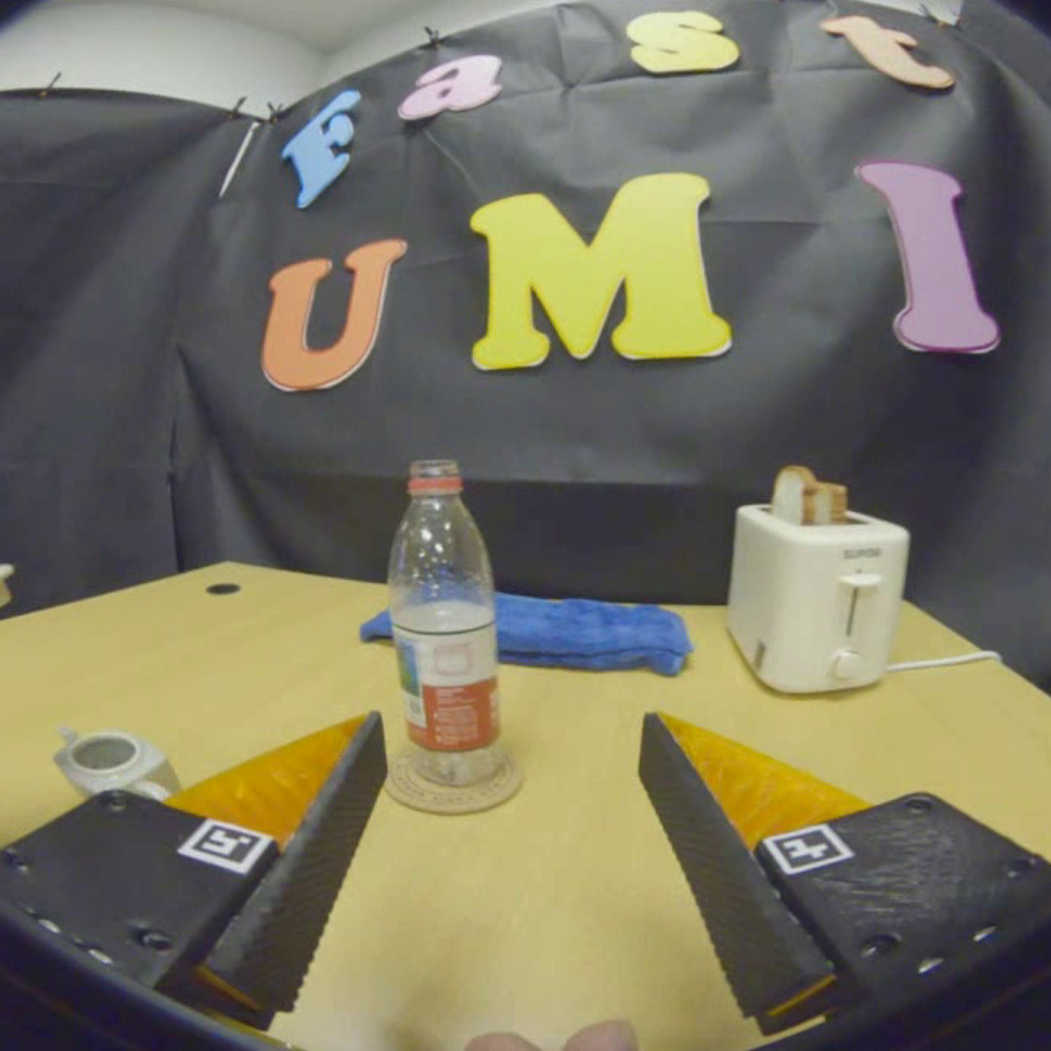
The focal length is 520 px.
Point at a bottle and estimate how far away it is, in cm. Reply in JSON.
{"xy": [439, 572], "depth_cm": 29.0}
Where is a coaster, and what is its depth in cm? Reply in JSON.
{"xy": [439, 799], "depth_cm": 28.2}
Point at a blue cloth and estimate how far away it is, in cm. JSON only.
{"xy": [554, 632], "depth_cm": 54.3}
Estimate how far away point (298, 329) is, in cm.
89.1
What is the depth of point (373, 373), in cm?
79.3
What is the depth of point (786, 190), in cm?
50.6
